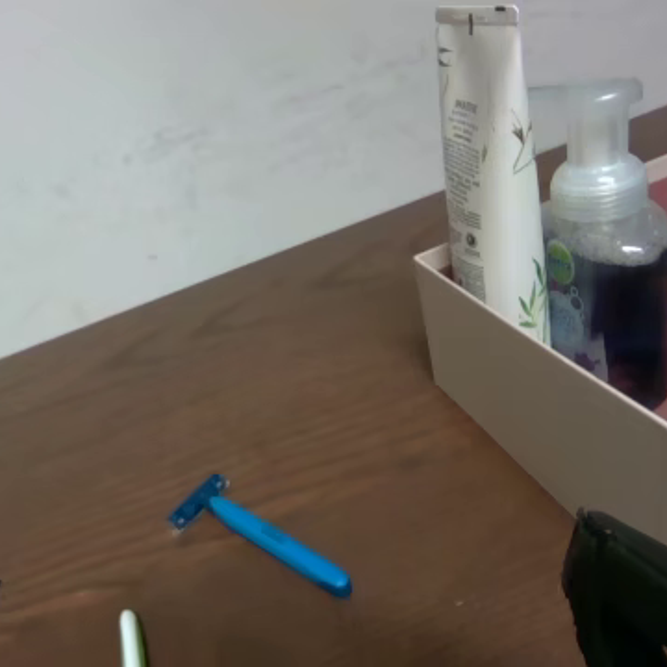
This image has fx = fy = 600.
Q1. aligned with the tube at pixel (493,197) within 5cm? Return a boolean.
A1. false

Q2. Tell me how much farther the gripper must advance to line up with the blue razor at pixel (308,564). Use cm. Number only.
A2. 14

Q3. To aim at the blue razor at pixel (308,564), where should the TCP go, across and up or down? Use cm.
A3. right by 2, down by 15

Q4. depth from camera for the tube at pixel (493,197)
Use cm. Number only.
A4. 29

